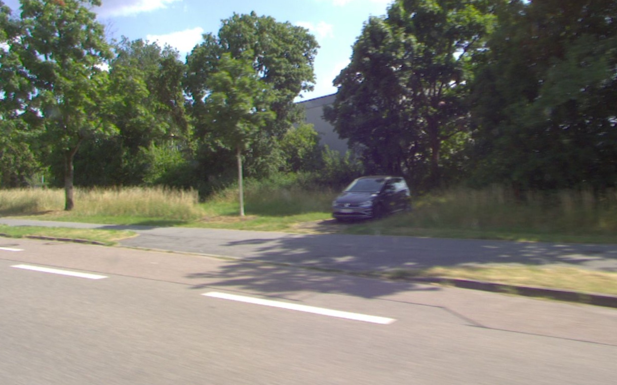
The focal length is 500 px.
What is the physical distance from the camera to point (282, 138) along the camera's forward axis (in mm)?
41919

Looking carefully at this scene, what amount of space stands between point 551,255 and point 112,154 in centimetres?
5464

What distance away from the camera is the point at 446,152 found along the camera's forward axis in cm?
3244

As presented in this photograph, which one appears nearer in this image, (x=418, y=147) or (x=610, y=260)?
(x=610, y=260)

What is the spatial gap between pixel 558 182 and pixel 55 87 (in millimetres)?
27928

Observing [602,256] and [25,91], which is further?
[25,91]

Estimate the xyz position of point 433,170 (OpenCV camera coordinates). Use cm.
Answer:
(714, -118, 2769)

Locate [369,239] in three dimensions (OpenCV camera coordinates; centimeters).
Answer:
(164, 121, 1326)

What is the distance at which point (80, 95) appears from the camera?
87.5 feet

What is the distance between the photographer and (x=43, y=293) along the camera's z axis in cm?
791

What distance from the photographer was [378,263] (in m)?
9.96

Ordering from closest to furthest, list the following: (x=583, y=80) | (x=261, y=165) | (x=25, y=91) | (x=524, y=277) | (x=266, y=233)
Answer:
(x=524, y=277) < (x=583, y=80) < (x=266, y=233) < (x=25, y=91) < (x=261, y=165)

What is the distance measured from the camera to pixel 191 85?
122 ft

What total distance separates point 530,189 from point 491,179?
5.24 ft

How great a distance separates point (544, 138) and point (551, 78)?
2.07 metres

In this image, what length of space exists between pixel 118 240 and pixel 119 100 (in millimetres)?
16760

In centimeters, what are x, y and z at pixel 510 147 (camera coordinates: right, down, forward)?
(711, -151, 1682)

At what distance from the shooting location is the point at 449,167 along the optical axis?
2746cm

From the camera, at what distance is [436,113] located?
2761cm

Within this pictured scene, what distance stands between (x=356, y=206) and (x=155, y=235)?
6.62 metres

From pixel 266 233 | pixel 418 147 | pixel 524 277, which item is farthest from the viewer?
pixel 418 147

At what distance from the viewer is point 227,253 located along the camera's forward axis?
12.3 m

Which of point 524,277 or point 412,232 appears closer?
point 524,277
